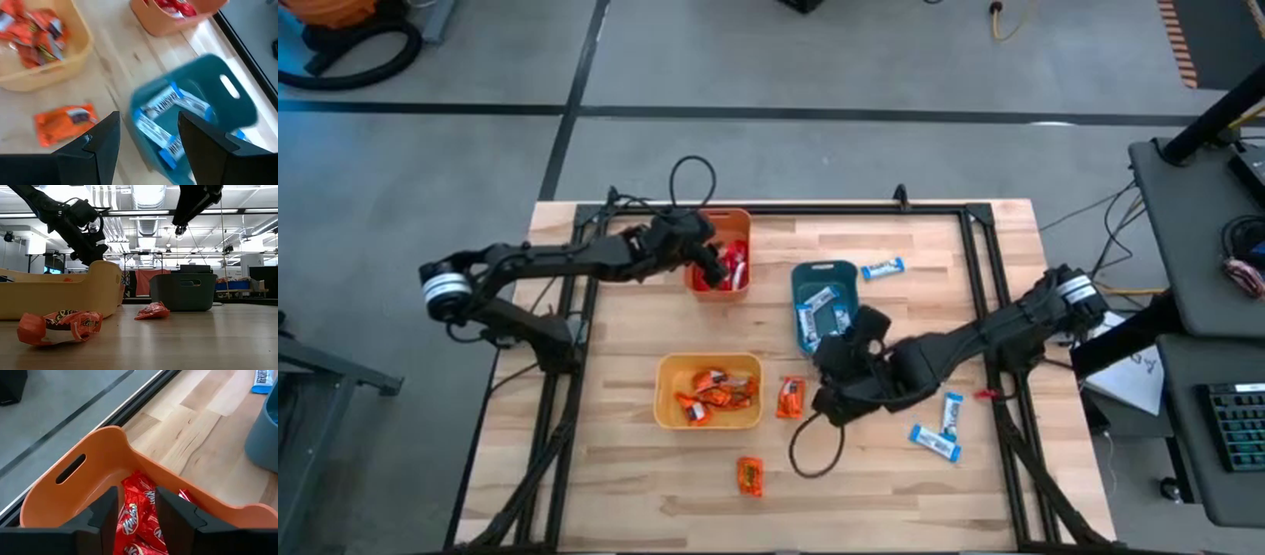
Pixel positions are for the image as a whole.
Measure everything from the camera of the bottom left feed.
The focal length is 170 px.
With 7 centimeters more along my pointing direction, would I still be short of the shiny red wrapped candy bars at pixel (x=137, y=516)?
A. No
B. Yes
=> A.
